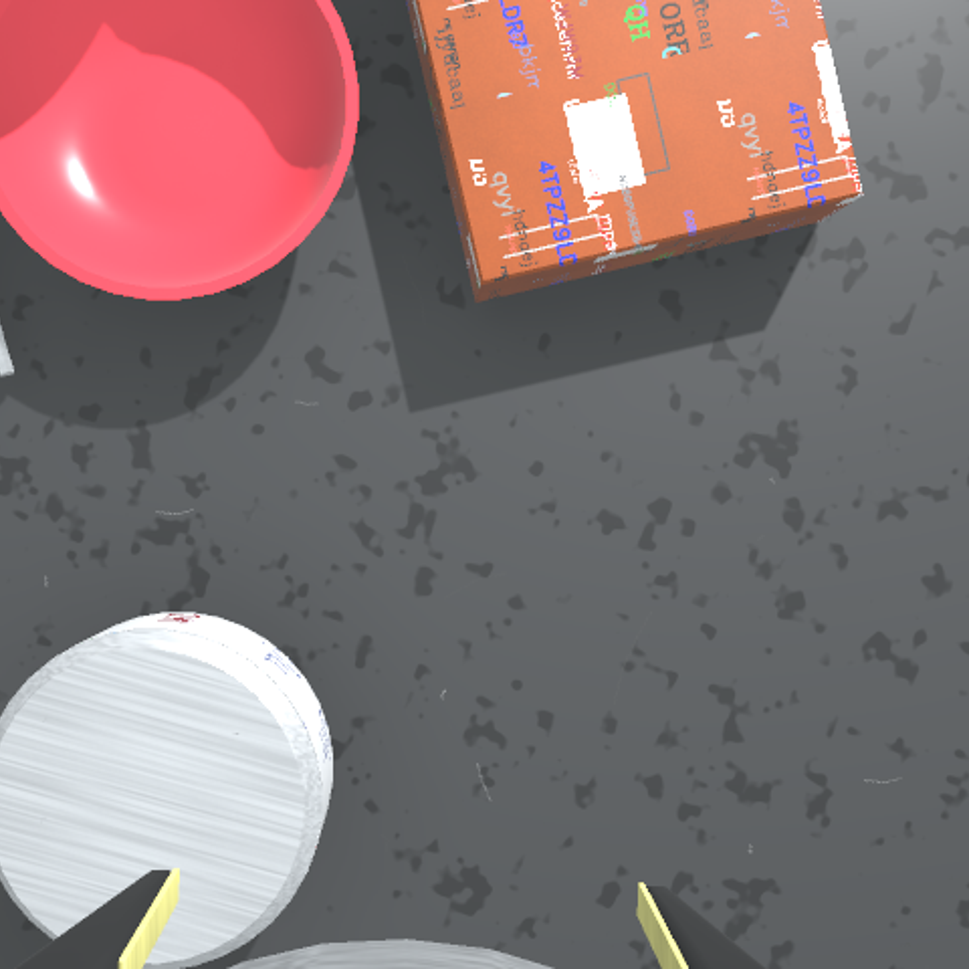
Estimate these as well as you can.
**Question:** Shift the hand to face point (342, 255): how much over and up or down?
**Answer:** Left by 2.0 cm; up by 12.9 cm

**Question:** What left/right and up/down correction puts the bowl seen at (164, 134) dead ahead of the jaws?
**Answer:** Left by 6.8 cm; up by 16.1 cm

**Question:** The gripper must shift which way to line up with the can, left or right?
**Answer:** Left

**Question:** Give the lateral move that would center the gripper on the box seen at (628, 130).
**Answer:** Right by 5.3 cm

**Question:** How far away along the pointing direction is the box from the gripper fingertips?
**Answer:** Approximately 7.7 cm

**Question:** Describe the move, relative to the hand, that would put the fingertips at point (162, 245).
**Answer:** Left by 6.8 cm; up by 13.0 cm; forward by 9.7 cm

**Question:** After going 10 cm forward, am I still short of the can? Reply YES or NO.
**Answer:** NO

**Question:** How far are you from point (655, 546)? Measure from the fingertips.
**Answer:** Approximately 13.1 cm

